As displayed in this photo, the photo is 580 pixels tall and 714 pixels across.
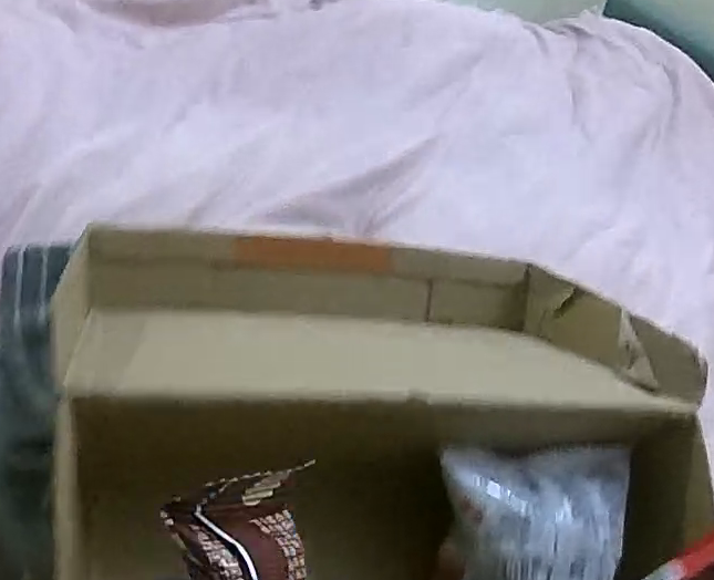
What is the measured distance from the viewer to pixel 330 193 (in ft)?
1.969

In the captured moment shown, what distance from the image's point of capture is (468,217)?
2.090 feet

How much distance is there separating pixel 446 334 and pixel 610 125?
698 mm

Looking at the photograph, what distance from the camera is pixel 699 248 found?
0.737m

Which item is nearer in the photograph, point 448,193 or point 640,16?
point 448,193

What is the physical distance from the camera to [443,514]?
13.06 inches

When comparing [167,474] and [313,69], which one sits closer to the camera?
[167,474]

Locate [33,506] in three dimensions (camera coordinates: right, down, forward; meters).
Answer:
(-0.150, 0.097, 0.280)

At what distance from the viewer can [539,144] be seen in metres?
0.823

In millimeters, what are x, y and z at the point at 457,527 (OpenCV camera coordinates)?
(48, 106, 296)

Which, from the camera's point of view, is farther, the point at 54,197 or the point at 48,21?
the point at 48,21

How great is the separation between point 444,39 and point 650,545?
2.758 feet

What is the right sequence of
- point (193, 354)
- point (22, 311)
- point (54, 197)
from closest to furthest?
1. point (193, 354)
2. point (22, 311)
3. point (54, 197)

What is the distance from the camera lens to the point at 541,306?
0.441 meters

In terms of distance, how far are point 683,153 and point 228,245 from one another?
0.816m

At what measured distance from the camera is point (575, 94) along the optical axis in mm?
1010

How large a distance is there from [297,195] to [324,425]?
36.8 cm

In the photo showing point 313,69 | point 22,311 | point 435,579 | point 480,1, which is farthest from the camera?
point 480,1

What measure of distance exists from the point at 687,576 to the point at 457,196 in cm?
52.9

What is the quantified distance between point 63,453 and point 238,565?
0.415ft

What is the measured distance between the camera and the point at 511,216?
0.655 meters

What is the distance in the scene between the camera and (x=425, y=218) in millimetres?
625

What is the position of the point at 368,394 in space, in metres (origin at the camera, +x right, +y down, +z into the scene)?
(0.004, 0.037, 0.240)
